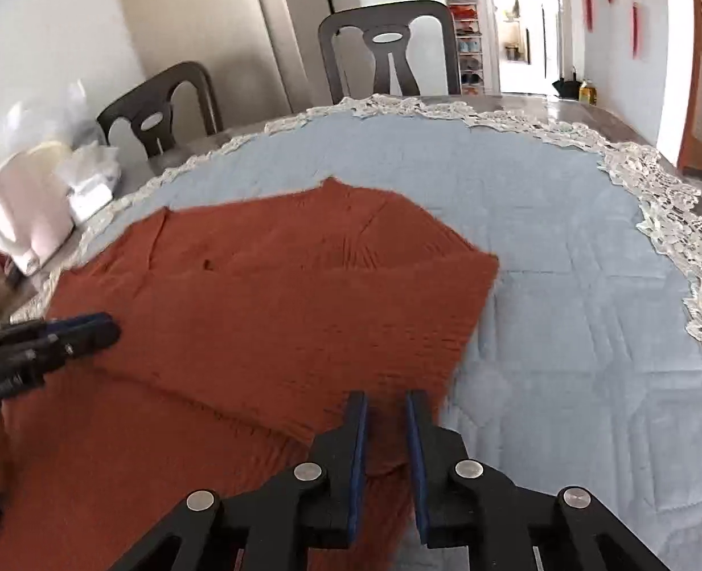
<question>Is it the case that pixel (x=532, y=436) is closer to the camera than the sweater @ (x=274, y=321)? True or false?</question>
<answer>true</answer>
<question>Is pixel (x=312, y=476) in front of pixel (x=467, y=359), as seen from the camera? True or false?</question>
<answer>true</answer>
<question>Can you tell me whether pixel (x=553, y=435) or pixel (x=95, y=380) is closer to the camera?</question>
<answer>pixel (x=553, y=435)</answer>
